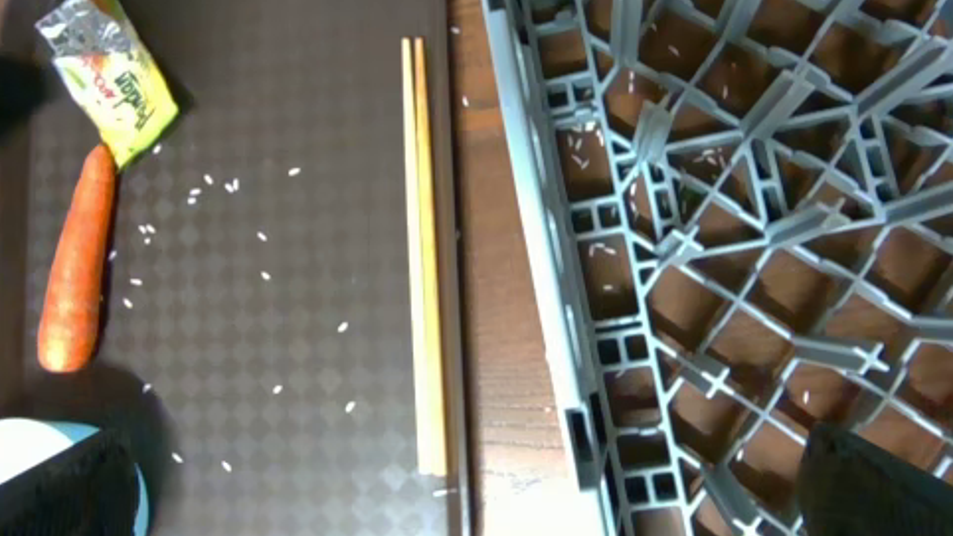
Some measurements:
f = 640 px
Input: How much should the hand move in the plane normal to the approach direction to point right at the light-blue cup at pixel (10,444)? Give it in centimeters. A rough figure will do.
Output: left 25 cm, then down 17 cm
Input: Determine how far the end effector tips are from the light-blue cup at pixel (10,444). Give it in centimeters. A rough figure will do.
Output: 36 cm
